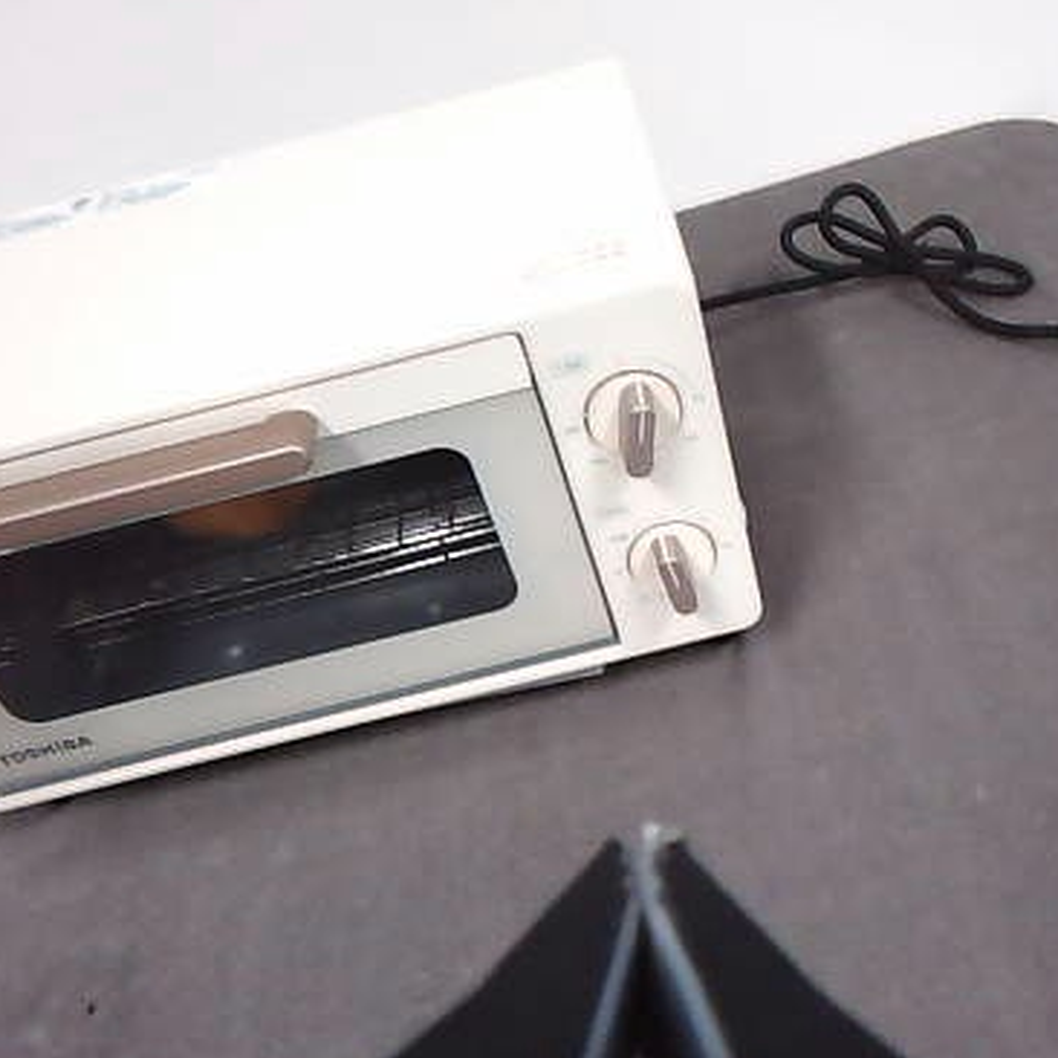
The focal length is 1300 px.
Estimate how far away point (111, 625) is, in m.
0.533
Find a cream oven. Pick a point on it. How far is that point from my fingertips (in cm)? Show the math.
Where the fingertips would meet: pixel (652, 868), depth ≈ 13.4 cm
Cream oven: pixel (313, 435), depth ≈ 47.0 cm
Forward = object depth − fingertip depth = 47.0 − 13.4 = 33.6 cm
Right of the fingertips ≈ -12.2 cm
Down from the fingertips ≈ -9.2 cm
Straight-line distance = √(forward² + right² + down²) = √(33.6² + (-12.2)² + (-9.2)²) = 36.9 cm
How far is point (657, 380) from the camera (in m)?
0.478
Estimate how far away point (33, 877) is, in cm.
58.7
